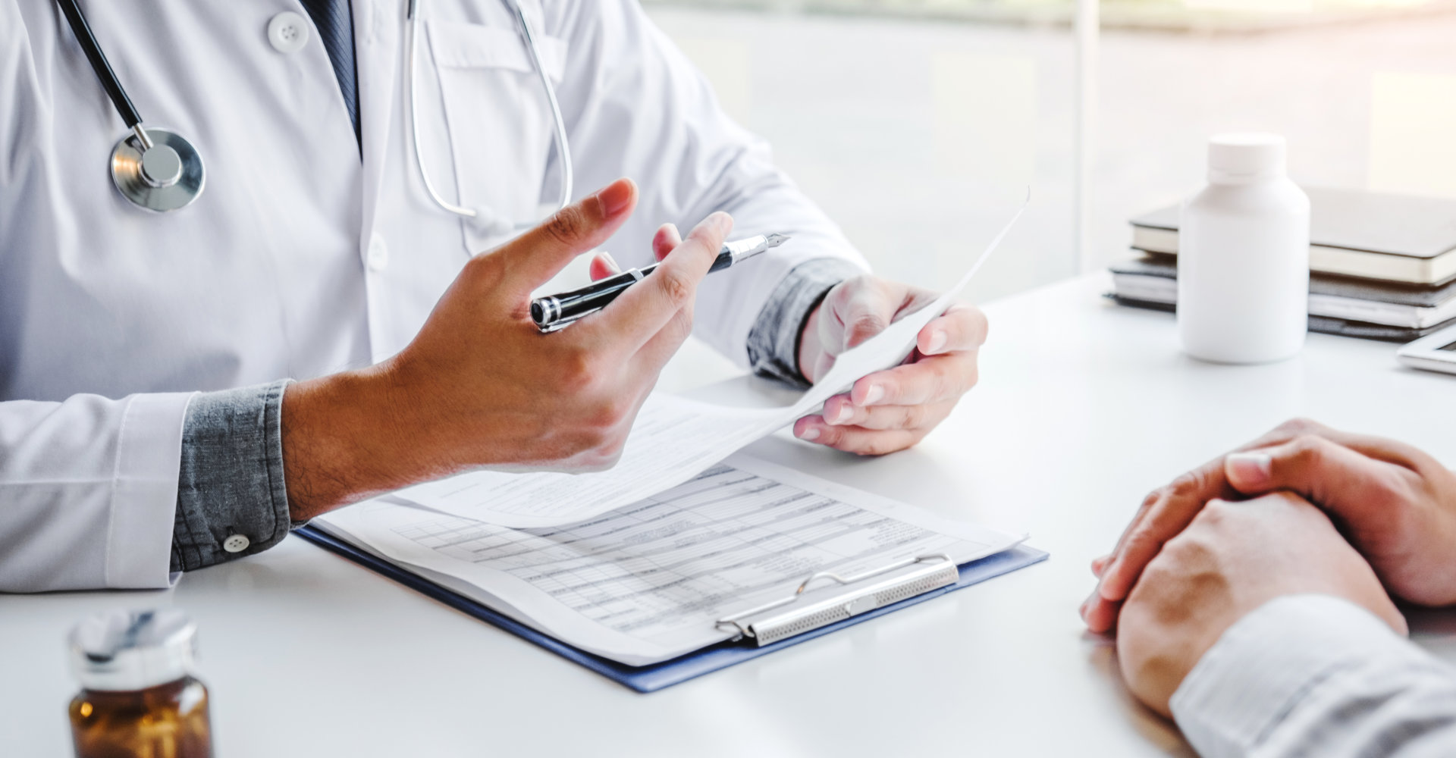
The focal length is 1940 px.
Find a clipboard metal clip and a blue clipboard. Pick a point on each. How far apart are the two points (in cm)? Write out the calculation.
Clipboard metal clip: pixel (842, 602), depth ≈ 84.5 cm
Blue clipboard: pixel (667, 667), depth ≈ 81.1 cm
Gap across the image ≈ 7.9 cm
Depth gap = 84.5 − 81.1 = 3.4 cm
Distance = √(gap across the image² + depth gap²) = √(7.9² + 3.4²) = 8.6 cm
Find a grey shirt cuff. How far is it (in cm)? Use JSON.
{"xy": [230, 477], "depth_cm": 91.6}
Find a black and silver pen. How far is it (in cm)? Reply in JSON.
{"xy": [619, 284], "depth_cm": 90.8}
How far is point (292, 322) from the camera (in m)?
1.10
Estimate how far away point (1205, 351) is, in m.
1.22
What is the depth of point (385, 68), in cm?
114.2
